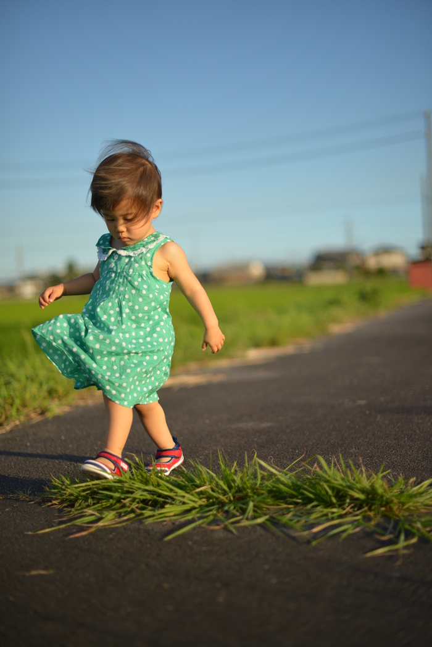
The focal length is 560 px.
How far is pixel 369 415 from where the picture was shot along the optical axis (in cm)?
324

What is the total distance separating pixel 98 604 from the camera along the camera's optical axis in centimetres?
129

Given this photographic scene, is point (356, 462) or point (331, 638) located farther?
point (356, 462)

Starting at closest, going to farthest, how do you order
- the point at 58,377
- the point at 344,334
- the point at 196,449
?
1. the point at 196,449
2. the point at 58,377
3. the point at 344,334

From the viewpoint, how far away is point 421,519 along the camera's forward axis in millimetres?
1615

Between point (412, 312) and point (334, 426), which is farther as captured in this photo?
point (412, 312)

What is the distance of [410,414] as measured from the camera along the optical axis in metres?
3.20

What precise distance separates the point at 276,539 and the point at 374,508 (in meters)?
0.32

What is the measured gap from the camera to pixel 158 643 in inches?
44.2

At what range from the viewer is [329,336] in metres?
8.99

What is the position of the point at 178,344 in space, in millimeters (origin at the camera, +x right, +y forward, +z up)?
(-422, 6312, -237)

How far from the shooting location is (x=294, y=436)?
9.23 feet

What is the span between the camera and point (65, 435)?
3.10m

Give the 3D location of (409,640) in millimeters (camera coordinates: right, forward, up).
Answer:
(379, 1095, -621)

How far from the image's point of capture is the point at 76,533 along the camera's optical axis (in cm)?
172

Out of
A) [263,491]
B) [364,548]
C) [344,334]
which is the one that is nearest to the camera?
[364,548]

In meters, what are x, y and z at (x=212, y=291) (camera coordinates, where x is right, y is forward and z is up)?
(-0.26, 42.66, 2.45)

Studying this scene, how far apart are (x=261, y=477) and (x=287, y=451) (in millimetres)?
486

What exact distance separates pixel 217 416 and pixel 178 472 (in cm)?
136

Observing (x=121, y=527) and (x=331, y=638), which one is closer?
(x=331, y=638)

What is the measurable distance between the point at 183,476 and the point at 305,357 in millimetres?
4422

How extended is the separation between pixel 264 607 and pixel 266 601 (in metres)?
0.03

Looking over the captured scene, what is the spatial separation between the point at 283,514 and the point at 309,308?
13.1 metres
